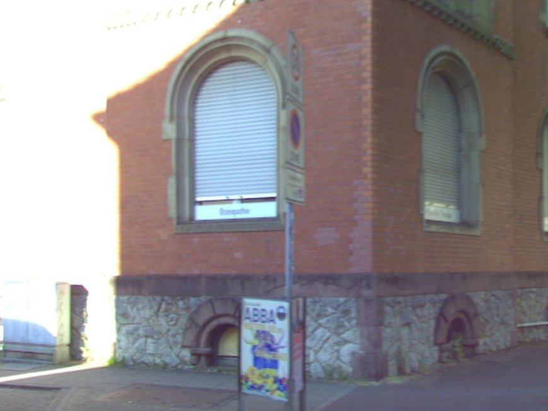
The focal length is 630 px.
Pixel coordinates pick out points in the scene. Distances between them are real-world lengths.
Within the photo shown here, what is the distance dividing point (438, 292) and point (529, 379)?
66.1 inches

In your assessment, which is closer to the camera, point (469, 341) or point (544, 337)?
point (469, 341)

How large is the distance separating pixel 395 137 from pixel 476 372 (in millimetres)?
3434

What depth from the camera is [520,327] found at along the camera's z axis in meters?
11.0

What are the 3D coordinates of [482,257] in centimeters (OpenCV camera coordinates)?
(343, 83, 1029)

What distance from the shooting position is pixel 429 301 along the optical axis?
8.89 m

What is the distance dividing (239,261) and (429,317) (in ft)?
9.24

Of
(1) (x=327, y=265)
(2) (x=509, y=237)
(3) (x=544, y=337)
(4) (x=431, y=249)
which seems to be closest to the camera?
(1) (x=327, y=265)

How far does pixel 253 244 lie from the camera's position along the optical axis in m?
8.83

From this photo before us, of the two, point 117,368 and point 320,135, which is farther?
point 117,368

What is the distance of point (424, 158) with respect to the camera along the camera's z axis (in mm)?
9114

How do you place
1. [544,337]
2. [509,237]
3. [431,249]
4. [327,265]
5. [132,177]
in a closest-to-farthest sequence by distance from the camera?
[327,265]
[431,249]
[132,177]
[509,237]
[544,337]

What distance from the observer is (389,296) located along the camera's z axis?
26.7 feet

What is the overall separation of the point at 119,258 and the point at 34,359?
2.09m

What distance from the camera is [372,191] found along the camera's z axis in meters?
8.21

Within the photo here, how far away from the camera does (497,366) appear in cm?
918

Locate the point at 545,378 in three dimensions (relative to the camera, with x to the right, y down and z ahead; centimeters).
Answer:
(365, 226, 827)

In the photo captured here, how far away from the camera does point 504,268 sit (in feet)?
35.8

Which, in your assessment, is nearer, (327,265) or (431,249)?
(327,265)

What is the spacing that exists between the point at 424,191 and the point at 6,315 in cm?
679

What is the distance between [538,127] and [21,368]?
10306 millimetres

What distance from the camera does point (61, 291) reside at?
9780 millimetres

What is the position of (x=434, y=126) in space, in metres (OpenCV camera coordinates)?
(2.51, -1.19, 9.97)
